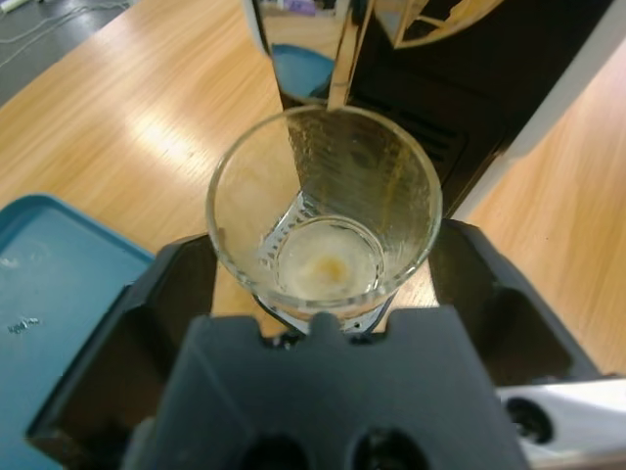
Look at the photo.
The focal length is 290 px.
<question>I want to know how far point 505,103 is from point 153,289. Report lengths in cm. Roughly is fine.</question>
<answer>11 cm</answer>
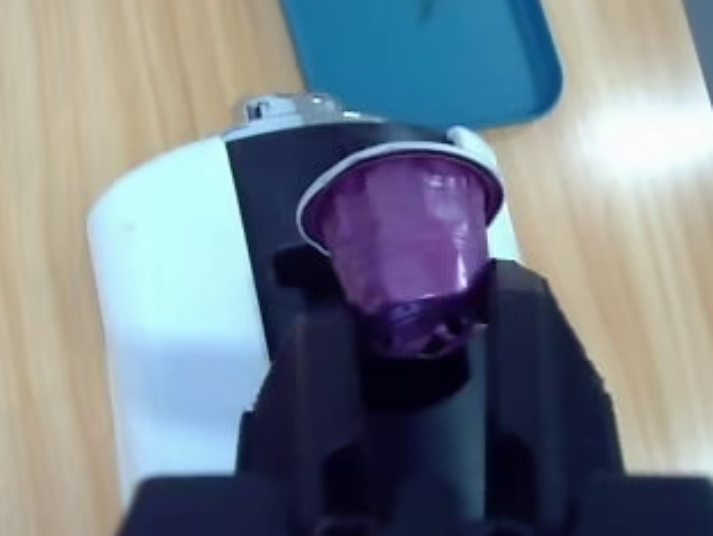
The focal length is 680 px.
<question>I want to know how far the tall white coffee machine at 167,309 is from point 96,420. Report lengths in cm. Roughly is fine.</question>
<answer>21 cm</answer>
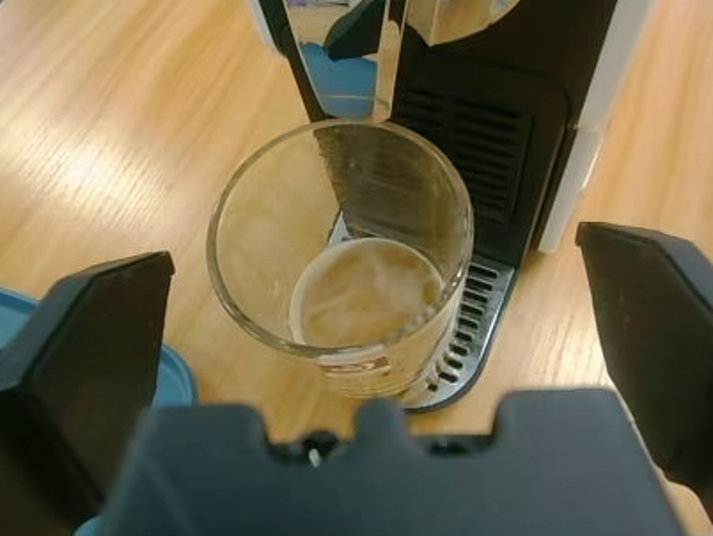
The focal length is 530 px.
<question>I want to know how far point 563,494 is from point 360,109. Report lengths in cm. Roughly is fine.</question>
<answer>9 cm</answer>
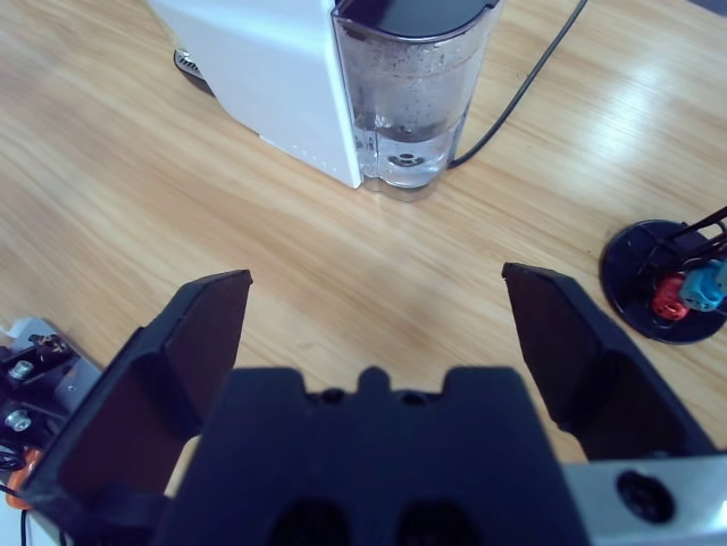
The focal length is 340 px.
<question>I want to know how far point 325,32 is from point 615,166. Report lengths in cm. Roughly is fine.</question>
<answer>30 cm</answer>
